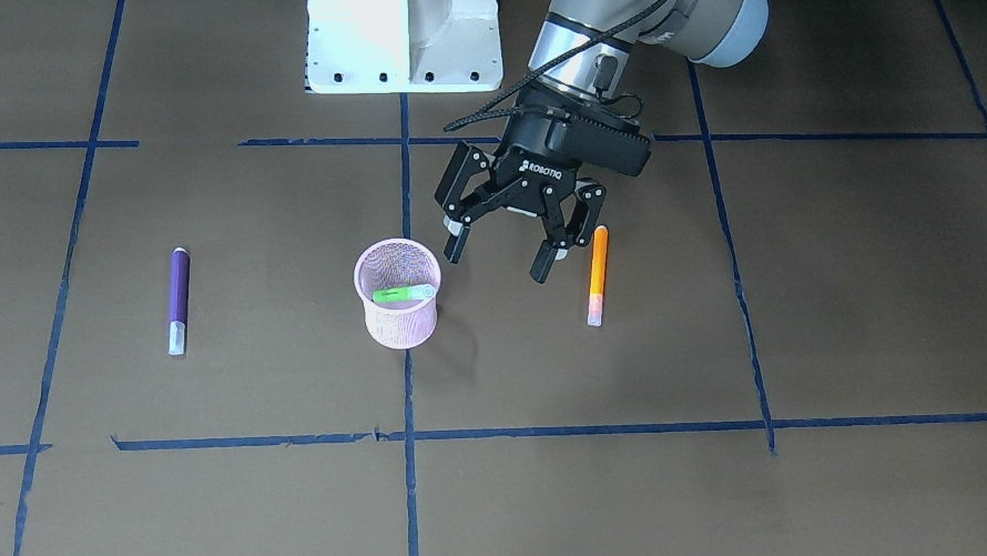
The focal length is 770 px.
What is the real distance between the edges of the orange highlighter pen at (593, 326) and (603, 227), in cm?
13.1
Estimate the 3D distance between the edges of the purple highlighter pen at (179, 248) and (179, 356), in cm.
13.4
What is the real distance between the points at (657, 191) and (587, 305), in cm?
19.2
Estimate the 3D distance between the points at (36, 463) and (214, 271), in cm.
28.2
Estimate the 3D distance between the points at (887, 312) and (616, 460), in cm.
39.2
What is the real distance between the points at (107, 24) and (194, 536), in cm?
72.7
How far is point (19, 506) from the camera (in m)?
0.78
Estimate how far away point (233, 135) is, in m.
0.98
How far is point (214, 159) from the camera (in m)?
0.97
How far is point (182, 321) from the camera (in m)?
0.87
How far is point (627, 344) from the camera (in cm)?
88.9
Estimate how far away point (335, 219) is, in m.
0.94
